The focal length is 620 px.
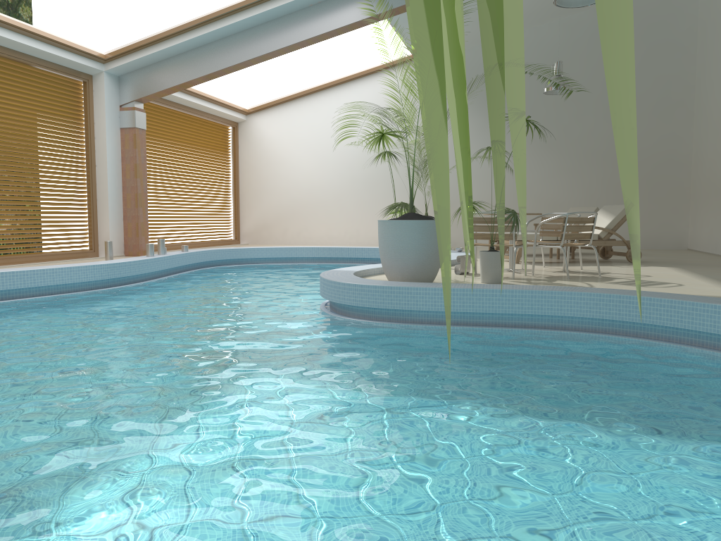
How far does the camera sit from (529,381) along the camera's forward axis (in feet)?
11.6

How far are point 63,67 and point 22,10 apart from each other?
13000 millimetres

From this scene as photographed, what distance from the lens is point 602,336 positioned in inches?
193

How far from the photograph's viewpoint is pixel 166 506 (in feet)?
6.60

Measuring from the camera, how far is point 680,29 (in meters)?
12.7

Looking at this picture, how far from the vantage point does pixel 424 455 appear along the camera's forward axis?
2442 millimetres

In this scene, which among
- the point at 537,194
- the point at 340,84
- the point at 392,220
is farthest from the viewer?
the point at 340,84

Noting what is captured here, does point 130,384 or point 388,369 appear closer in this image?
point 130,384

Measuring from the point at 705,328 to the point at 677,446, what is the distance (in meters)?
2.15

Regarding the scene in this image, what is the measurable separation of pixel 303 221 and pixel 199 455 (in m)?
12.9

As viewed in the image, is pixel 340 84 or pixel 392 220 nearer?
pixel 392 220

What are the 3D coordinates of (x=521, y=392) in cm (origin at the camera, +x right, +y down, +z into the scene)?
(86, 65, 333)

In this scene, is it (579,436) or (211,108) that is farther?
(211,108)

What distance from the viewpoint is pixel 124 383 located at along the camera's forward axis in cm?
350

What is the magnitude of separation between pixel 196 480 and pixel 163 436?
52cm

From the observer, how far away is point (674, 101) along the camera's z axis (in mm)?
12882

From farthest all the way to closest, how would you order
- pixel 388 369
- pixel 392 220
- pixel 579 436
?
pixel 392 220
pixel 388 369
pixel 579 436

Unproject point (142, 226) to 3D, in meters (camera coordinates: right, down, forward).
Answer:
(-3.79, -0.77, 10.86)

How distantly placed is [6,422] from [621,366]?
11.2ft

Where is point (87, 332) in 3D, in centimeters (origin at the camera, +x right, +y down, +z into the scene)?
(-222, 50, 507)

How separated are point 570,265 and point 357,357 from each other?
5573mm

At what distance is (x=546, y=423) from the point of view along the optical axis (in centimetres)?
282

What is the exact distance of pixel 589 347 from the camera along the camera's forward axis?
447 centimetres
